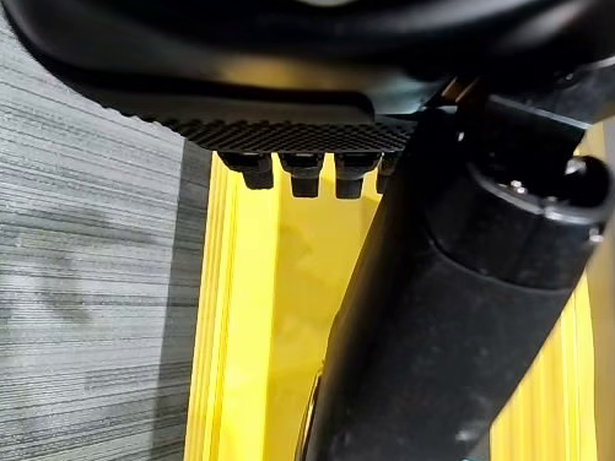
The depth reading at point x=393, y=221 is 69 millimeters.
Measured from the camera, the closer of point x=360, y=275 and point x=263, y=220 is point x=360, y=275.
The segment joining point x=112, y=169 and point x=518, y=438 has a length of 612 millimeters.
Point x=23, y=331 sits 511 millimeters from the camera.
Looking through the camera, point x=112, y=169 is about 597 millimeters away.
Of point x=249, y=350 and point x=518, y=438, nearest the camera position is point x=518, y=438.
